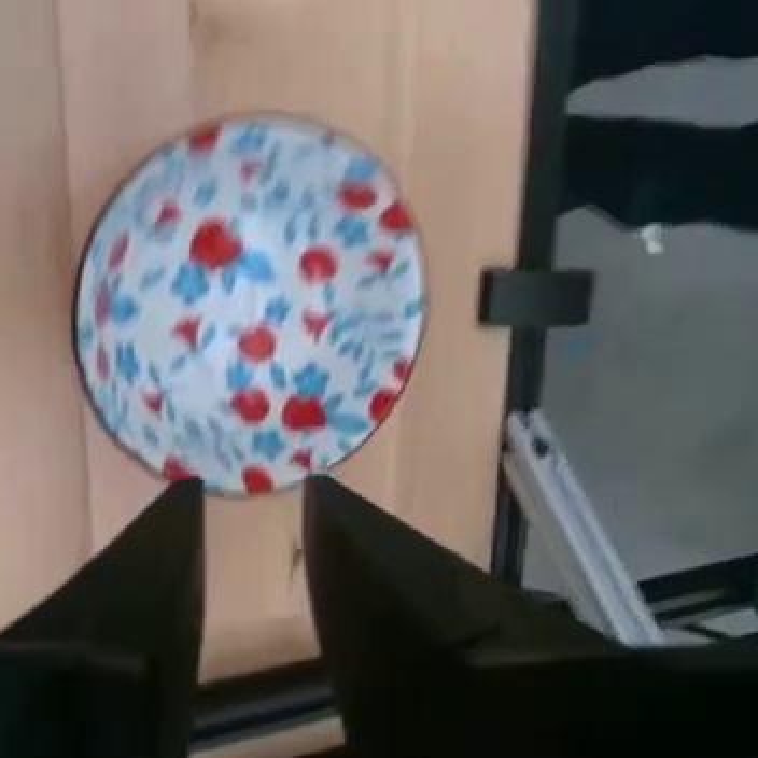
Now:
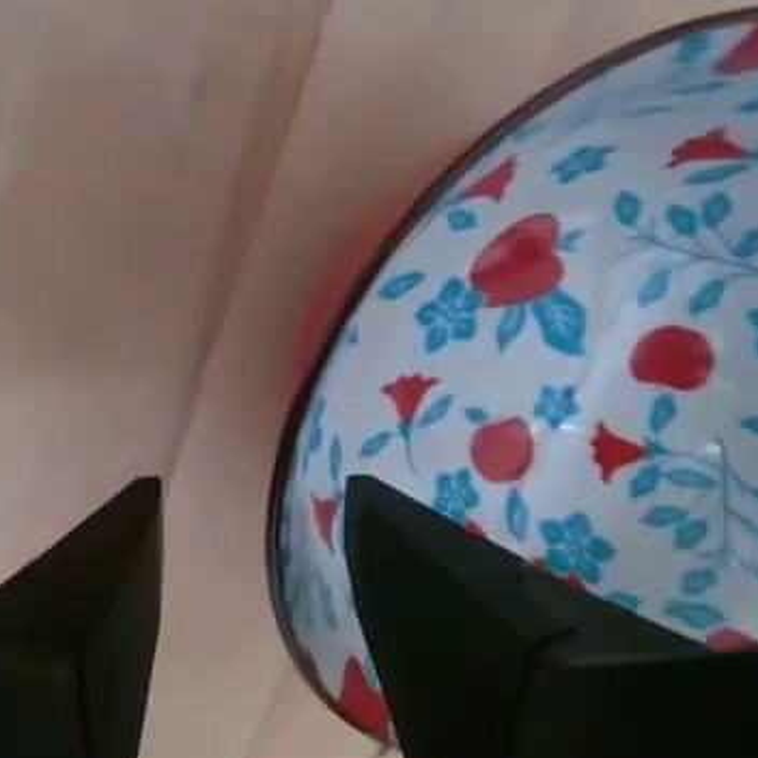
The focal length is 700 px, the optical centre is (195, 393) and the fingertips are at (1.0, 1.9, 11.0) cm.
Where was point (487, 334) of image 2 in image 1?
[217, 286]
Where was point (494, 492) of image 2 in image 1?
[260, 368]
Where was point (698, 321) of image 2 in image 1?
[319, 241]
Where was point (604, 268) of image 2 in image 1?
[261, 231]
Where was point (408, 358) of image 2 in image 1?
[178, 312]
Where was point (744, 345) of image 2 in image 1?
[340, 245]
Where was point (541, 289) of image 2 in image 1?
[237, 251]
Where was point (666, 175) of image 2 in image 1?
[250, 183]
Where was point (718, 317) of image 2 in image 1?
[324, 236]
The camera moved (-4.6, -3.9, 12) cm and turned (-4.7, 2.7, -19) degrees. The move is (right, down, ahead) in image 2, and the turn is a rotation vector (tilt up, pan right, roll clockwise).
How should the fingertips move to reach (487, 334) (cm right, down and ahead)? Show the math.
Same point in image 1: (217, 286)
Lens distortion: small
With the camera's turn undone = (217, 286) rotated by (4.7, -2.7, 19) degrees = (228, 235)
Shift in x = 228 - 487 = -259 px
Pixels from centre = 228 - 195 = 33 px
Depth = (focal length × move right - pixels from centre × move ahead) / shift = (700 × (-4.6) - 33 × 12) / (-259) = (-3220 - 396) / (-259) = -3616 / (-259) = 14.0 cm
Right of the camera = (x - centre x) × depth / focal length = (487 - 195) × 14.0 / 700 = 5.8 cm
Down from the camera = (y - centre y) × depth / focal length = (334 - 393) × 14.0 / 700 = -1.2 cm
Offset = (right, down, depth) - fingertips = (5.8, -1.2, 14.0) - (1.0, 1.9, 11.0) = (4.8, -3.1, 3.0) cm
Between the fingers? no
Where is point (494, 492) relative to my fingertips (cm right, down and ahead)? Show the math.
Same point in image 1: (260, 368)
Lens distortion: small
With the camera's turn undone = (260, 368) rotated by (4.7, -2.7, 19) degrees = (242, 329)
Shift in x = 242 - 494 = -252 px
Pixels from centre = 242 - 195 = 47 px
Depth = (focal length × move right - pixels from centre × move ahead) / shift = (700 × (-4.6) - 47 × 12) / (-252) = (-3220 - 564) / (-252) = -3784 / (-252) = 15.0 cm
Right of the camera = (x - centre x) × depth / focal length = (494 - 195) × 15.0 / 700 = 6.4 cm
Down from the camera = (y - centre y) × depth / focal length = (492 - 393) × 15.0 / 700 = 2.1 cm
Offset = (right, down, depth) - fingertips = (6.4, 2.1, 15.0) - (1.0, 1.9, 11.0) = (5.4, 0.2, 4.0) cm
Between the fingers? no
